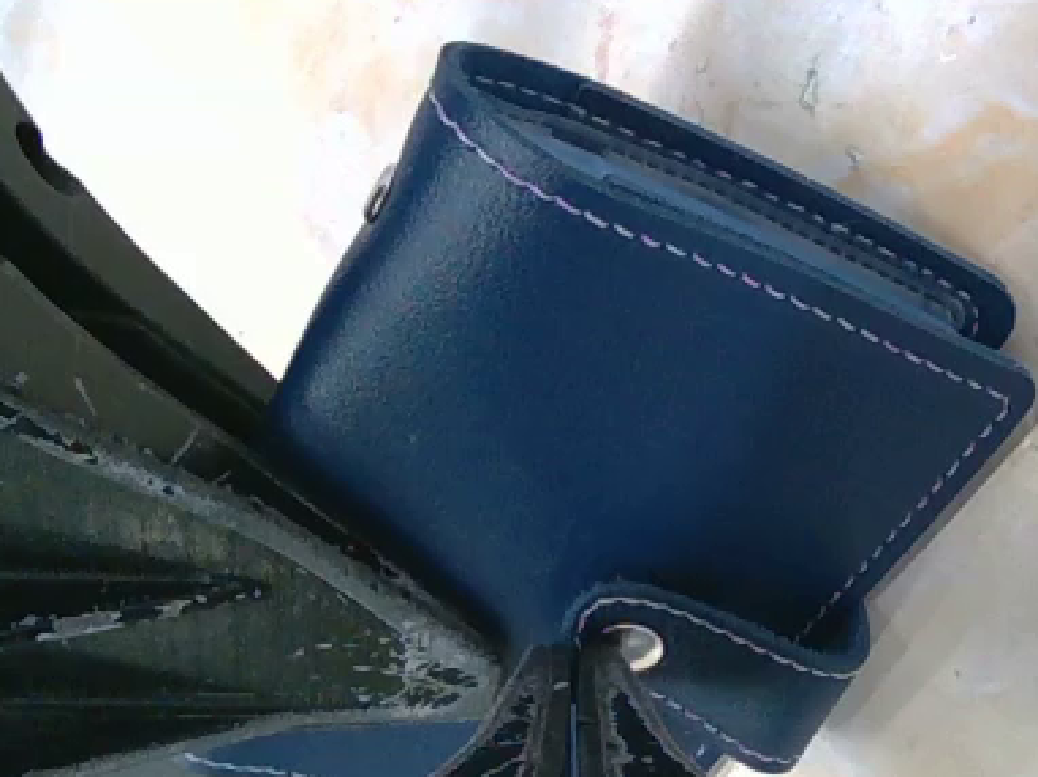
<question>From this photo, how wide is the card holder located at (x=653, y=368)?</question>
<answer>I'd put it at 0.072 m.</answer>
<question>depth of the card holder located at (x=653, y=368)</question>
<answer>It's about 0.124 m away.</answer>
